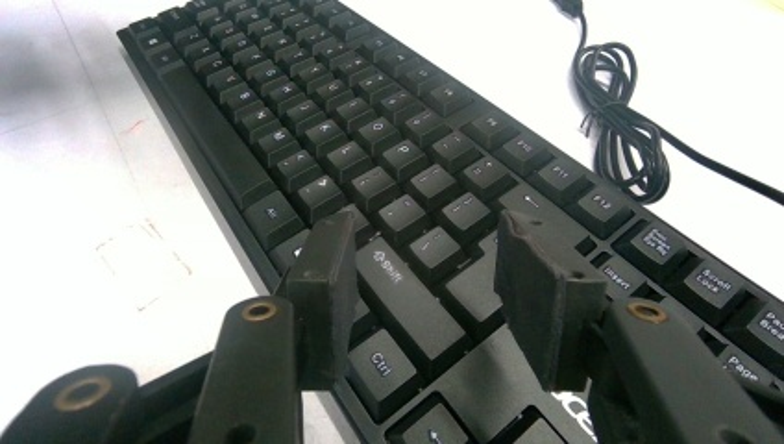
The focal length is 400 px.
In this photo, which way must the Ctrl key located at (381,372) travel vertically to reach the black keyboard located at (324,124): up or down?
Answer:
up
Answer farther or closer: relative to the camera, which way must the Ctrl key located at (381,372) move to reach the black keyboard located at (324,124)?
Answer:
farther
